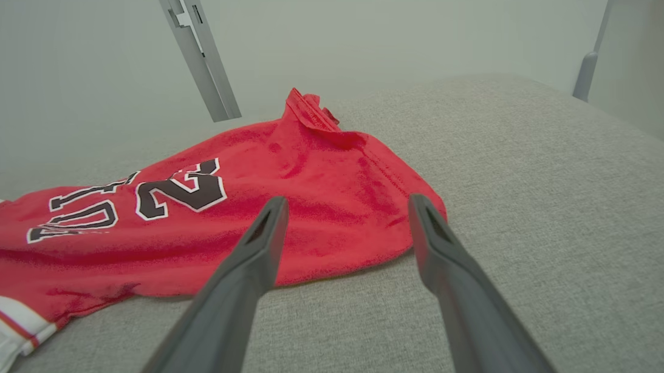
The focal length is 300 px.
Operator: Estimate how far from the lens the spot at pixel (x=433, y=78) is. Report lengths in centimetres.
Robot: 74.4 centimetres
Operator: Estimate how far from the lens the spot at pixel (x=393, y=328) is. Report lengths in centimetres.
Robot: 16.4 centimetres
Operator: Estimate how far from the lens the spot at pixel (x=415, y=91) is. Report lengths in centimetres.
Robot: 41.8 centimetres
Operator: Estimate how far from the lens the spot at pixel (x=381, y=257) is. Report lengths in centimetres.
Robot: 18.9 centimetres
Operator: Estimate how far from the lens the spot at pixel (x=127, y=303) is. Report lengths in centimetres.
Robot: 19.8 centimetres
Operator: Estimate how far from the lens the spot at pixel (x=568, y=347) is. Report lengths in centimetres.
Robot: 14.5 centimetres
